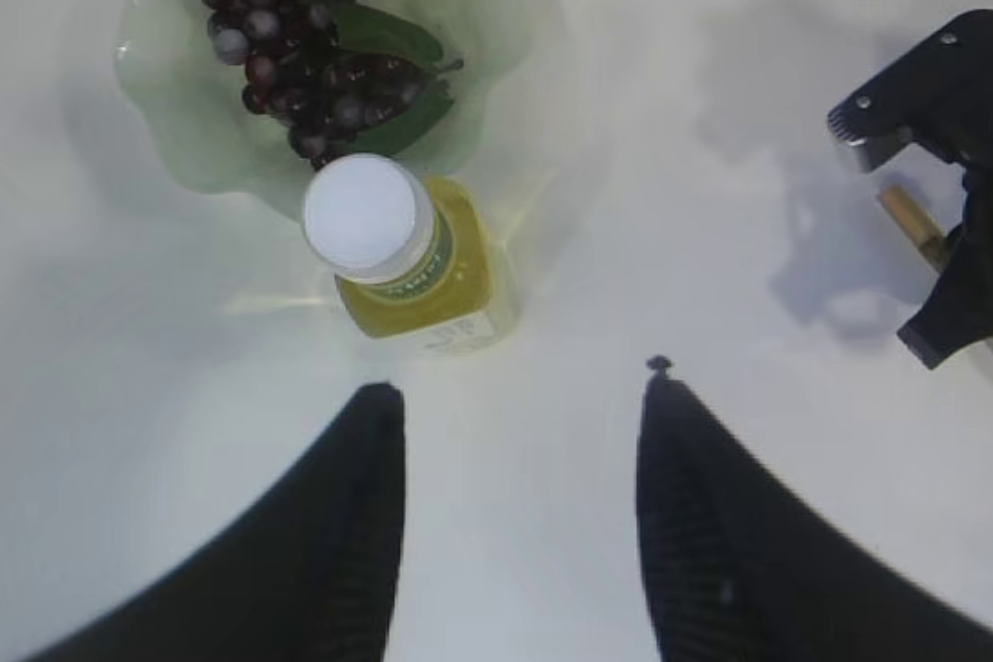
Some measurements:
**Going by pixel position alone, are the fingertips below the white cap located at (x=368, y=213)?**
Yes.

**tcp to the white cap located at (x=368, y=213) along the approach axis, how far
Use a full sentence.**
Along where the gripper points, the separation between its tips and the white cap located at (x=368, y=213) is 163 mm.

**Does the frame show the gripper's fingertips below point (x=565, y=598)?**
No.

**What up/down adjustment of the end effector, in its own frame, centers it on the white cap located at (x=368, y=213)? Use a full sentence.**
For the arm to point straight at the white cap located at (x=368, y=213), its up/down shift in gripper coordinates is 30 mm down.

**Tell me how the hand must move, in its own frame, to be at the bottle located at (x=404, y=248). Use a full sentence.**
In the end effector's own frame, reaching the bottle located at (x=404, y=248) takes a move of 35 mm left, 40 mm down and 159 mm forward.

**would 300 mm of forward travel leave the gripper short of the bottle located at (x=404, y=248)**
No

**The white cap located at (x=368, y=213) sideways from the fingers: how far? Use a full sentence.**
The TCP must translate sideways to align with the white cap located at (x=368, y=213), by 47 mm left.

